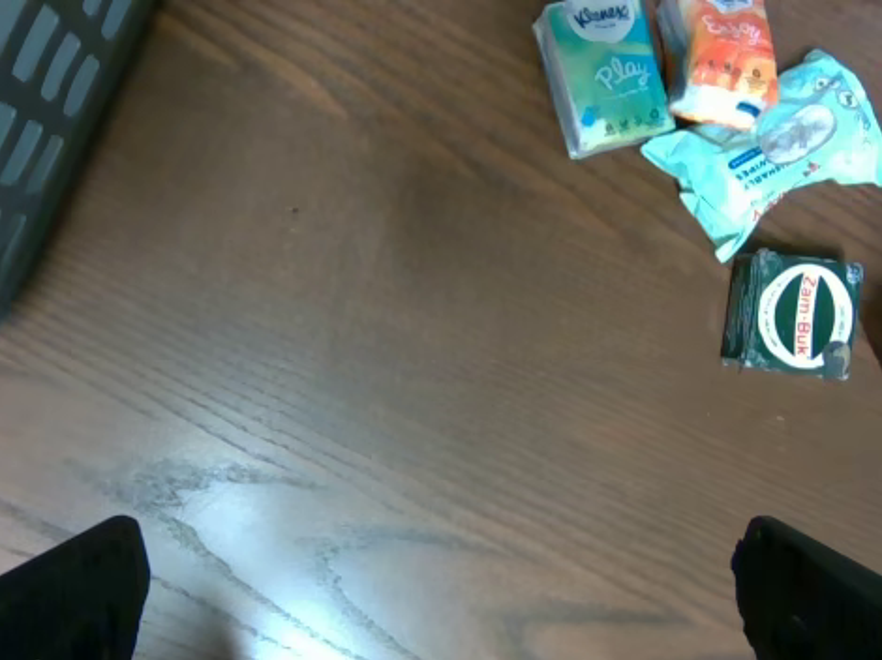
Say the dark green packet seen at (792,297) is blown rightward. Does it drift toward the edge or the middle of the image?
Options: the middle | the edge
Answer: the edge
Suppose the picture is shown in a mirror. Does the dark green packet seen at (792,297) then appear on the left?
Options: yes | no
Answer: yes
